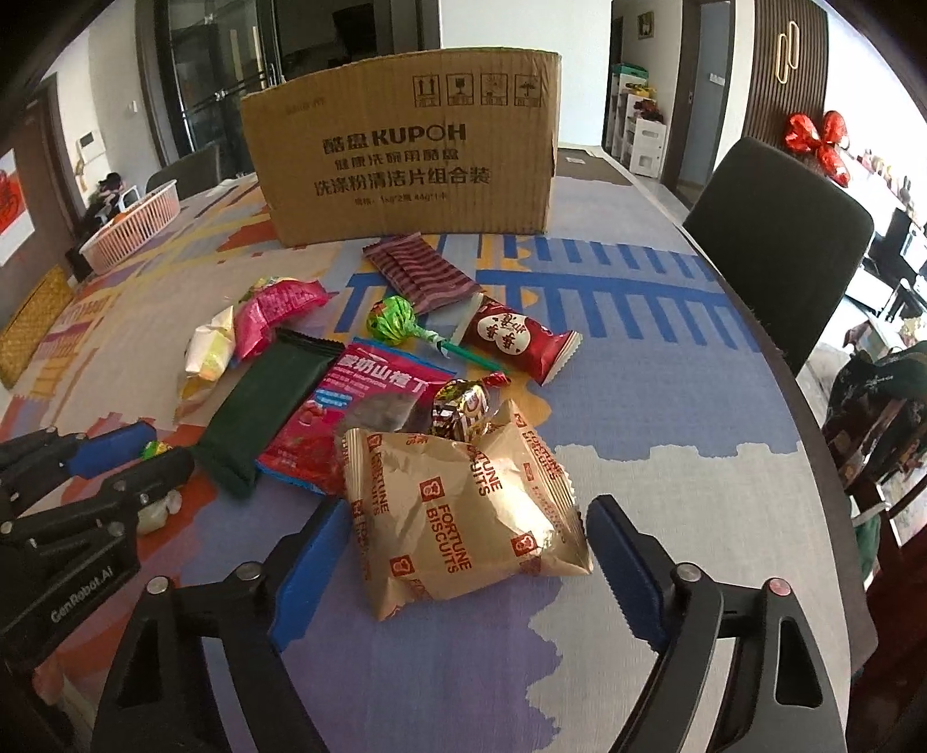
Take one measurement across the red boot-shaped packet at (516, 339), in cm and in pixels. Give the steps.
True size ≈ 2.5 cm
Endpoints: (505, 363), (528, 316)
Apparent size = √((528 − 505)² + (363 − 316)²) = 52 px
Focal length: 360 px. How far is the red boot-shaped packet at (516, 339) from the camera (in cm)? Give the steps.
Distance = focal length × true size / apparent size = 360 × 2.5 / 52 = 17.3 cm
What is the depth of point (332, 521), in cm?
9.5
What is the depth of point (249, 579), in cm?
6.2
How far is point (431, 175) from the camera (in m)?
0.22
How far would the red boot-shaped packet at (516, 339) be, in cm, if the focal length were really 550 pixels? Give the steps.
Distance = focal length × true size / apparent size = 550 × 2.5 / 52 = 26.4 cm
